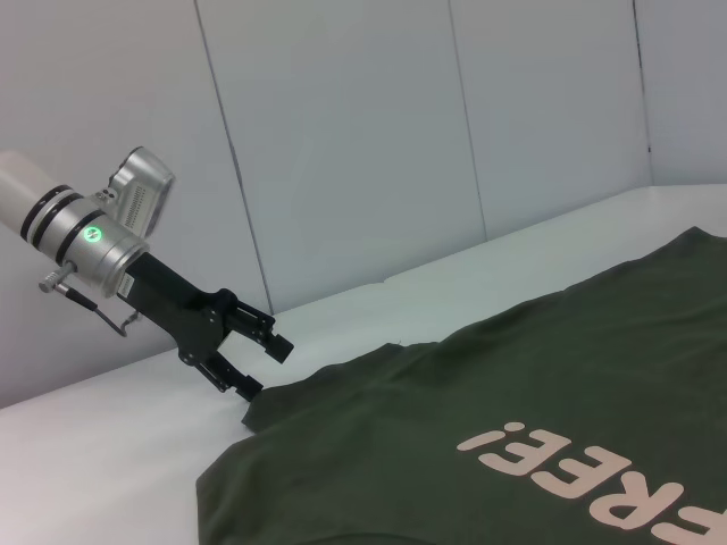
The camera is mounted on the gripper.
Give me the depth of the white panelled wall at column 342, row 149. No need to be exact. 100 centimetres
How far does the surface at column 415, row 135 sit from the surface at column 383, row 123? No need to be exact. 6 centimetres
What's the depth to the surface at column 339, row 165? No need to be exact. 100 centimetres
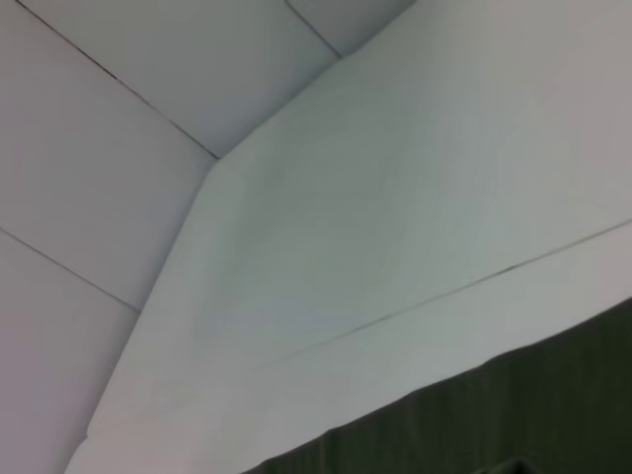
Give me the depth of the surface at column 553, row 309. No need to be exact. 35 centimetres
How far does the surface at column 156, row 26 sit from the navy green shirt at column 513, row 416? No need to be exact. 97 centimetres
What's the depth to the navy green shirt at column 513, row 416? No need to be exact. 33 centimetres
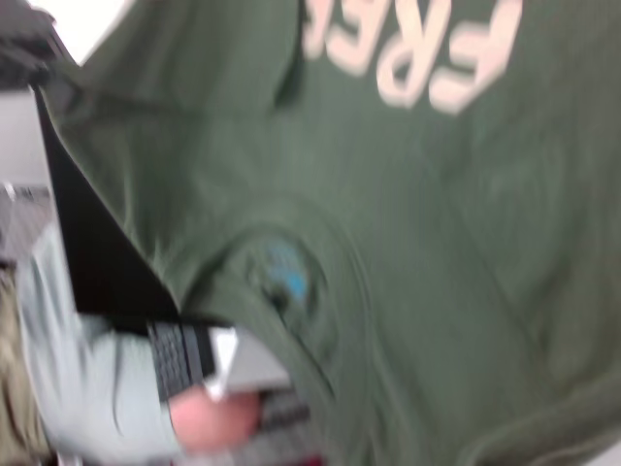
Give me the depth of the surface at column 225, row 364. No need to be exact. 81 centimetres
